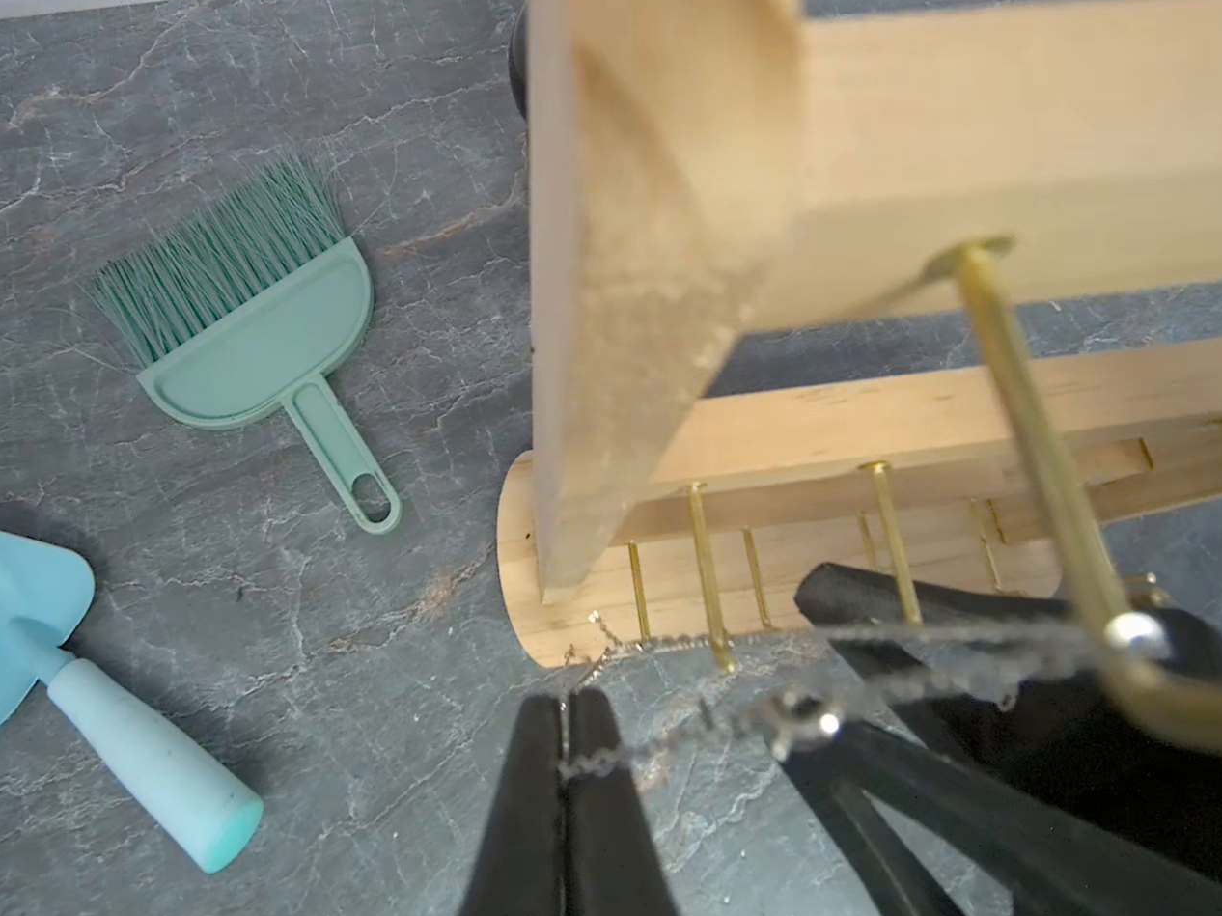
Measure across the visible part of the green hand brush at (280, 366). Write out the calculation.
Physical size ≈ 19.1 cm
Edges: (196, 216), (374, 532)
Size in pixels = √((374 − 196)² + (532 − 216)²) = 363 px
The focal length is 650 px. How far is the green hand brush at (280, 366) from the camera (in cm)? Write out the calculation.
Distance = focal length × physical size ÷ size in pixels = 650 × 19.1 ÷ 363 = 34.2 cm
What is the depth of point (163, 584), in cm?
29.3
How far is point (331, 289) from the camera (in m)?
0.337
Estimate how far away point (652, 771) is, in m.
0.271
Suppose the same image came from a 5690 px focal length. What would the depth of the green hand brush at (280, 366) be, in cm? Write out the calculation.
Distance = focal length × physical size ÷ size in pixels = 5690 × 19.1 ÷ 363 = 299.4 cm
